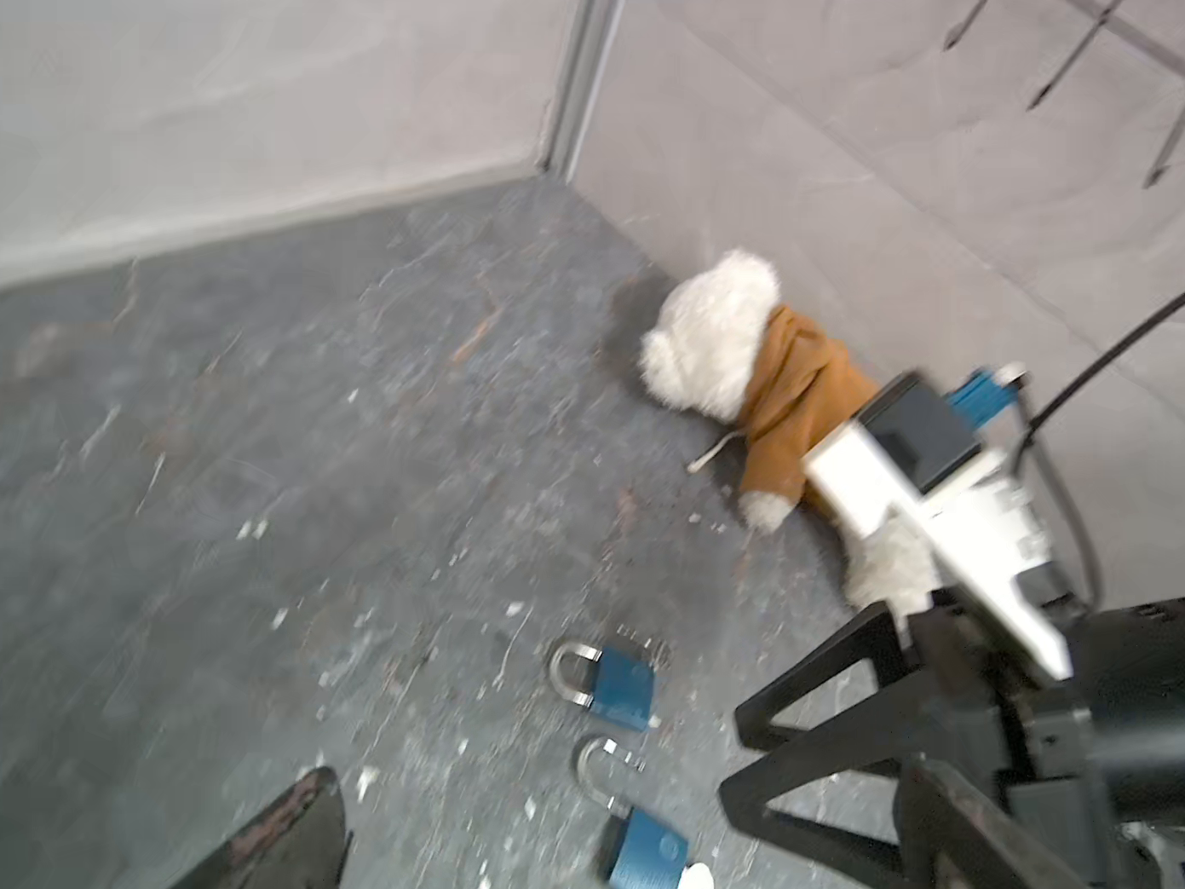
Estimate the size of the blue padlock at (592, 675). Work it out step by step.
Actual span ≈ 6.5 cm
Edge pixels: (550, 657), (652, 701)
Span in the image = √((652 − 550)² + (701 − 657)²) = 111 px
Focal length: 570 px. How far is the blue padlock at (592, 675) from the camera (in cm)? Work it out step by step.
Depth = focal length × actual span / span in the image = 570 × 6.5 / 111 = 33.4 cm
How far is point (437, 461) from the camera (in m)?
0.386
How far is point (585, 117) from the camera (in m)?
0.661
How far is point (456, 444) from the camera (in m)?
0.399
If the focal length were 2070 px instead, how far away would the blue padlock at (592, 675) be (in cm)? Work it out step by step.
Depth = focal length × actual span / span in the image = 2070 × 6.5 / 111 = 121.2 cm
